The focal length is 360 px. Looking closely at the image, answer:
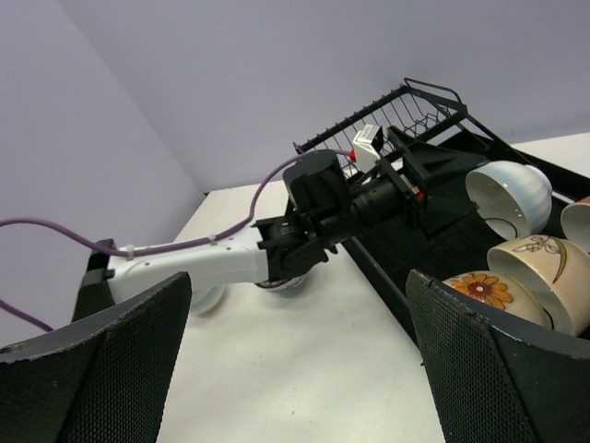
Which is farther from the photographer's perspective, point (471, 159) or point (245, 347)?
point (245, 347)

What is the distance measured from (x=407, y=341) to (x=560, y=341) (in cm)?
47.0

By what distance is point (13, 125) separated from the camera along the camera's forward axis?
77.7 cm

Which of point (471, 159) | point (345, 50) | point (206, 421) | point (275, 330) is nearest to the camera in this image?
point (471, 159)

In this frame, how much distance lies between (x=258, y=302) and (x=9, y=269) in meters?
0.535

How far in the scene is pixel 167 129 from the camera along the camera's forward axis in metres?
1.061

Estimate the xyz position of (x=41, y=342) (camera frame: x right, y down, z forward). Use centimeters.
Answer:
(-5.8, 2.6, 8.0)

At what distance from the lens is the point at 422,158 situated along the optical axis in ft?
1.419

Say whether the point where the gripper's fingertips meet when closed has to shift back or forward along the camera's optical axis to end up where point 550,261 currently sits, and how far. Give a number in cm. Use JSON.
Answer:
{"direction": "forward", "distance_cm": 19.4}

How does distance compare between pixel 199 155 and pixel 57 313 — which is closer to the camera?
pixel 57 313

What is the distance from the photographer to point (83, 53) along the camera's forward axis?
0.913 meters

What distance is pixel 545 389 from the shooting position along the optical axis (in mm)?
65

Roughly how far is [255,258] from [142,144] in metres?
0.773

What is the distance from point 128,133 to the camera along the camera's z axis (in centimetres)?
100.4

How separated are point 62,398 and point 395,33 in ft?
2.470

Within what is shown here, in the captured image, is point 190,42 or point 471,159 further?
point 190,42

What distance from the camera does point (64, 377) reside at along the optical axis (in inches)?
2.72

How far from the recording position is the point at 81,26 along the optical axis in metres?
0.898

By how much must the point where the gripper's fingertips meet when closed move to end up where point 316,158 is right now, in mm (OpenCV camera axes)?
(19, -101, 286)

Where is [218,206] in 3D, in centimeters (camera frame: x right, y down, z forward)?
(-25.3, -6.3, 108.9)

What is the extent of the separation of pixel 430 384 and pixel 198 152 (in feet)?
3.477

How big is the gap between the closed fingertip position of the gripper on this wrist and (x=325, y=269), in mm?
552

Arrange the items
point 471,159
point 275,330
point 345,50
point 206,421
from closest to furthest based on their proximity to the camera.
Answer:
1. point 471,159
2. point 206,421
3. point 275,330
4. point 345,50

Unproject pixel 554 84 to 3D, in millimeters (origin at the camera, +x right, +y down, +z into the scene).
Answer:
(453, -256, 643)

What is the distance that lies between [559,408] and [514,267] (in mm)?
366

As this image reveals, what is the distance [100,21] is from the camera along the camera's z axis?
87.0 centimetres

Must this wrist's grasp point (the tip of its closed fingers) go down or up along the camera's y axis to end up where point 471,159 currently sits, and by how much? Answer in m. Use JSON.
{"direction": "up", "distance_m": 0.097}
